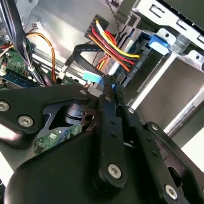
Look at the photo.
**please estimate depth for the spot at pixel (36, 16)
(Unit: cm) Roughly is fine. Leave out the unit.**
27

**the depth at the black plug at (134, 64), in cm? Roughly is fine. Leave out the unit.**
15

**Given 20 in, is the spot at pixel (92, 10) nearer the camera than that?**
Yes.

